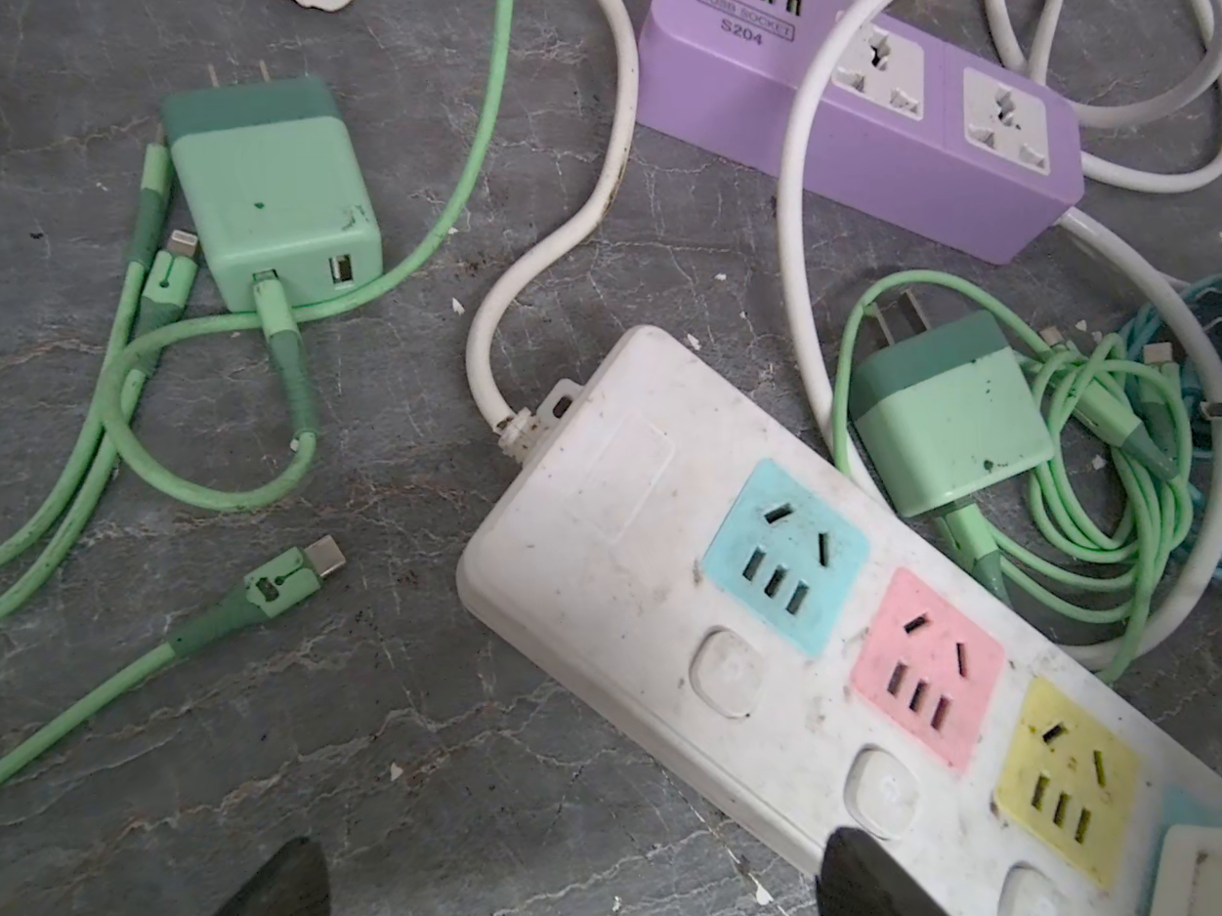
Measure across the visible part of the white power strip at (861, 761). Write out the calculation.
Physical size ≈ 8.0 cm
Endpoints: (786, 858), (992, 597)
Size in the image = √((992 − 786)² + (858 − 597)²) = 333 px
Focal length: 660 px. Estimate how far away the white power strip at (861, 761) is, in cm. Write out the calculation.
Distance = focal length × physical size / size in the image = 660 × 8.0 / 333 = 15.9 cm
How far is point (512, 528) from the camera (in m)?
0.141
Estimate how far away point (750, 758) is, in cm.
13.9
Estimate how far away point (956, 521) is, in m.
0.186
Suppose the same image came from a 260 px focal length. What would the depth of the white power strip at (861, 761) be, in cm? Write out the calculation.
Distance = focal length × physical size / size in the image = 260 × 8.0 / 333 = 6.2 cm
